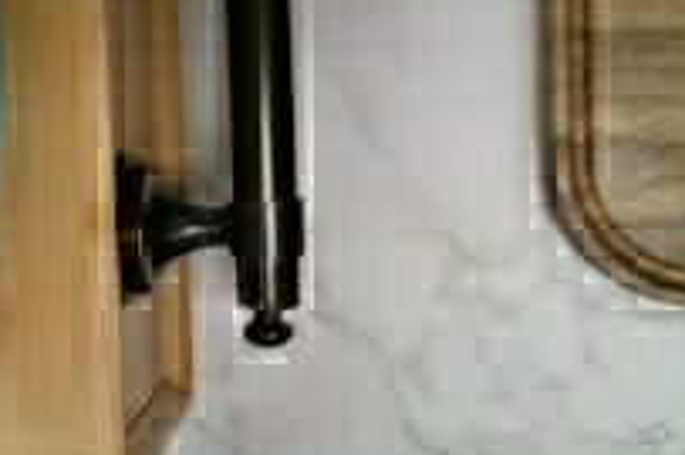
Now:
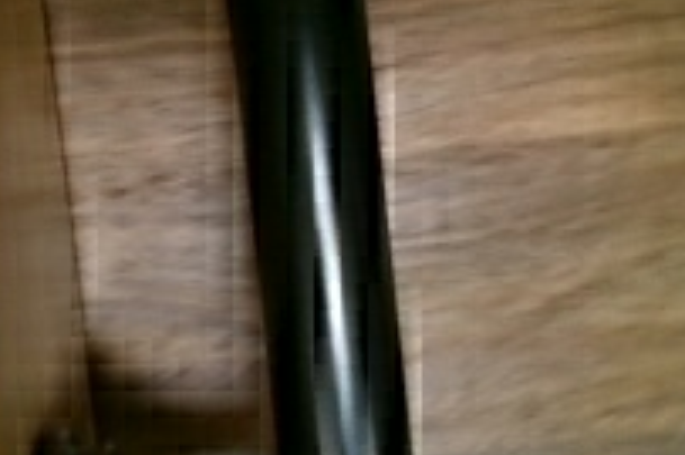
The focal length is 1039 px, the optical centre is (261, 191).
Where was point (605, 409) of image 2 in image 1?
out of view
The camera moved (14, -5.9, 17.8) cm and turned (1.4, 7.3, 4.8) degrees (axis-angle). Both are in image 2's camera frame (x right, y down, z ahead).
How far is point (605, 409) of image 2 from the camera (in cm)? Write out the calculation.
Match in image 1: out of view, so can't triangulate
Depth ≈ 23.2 cm
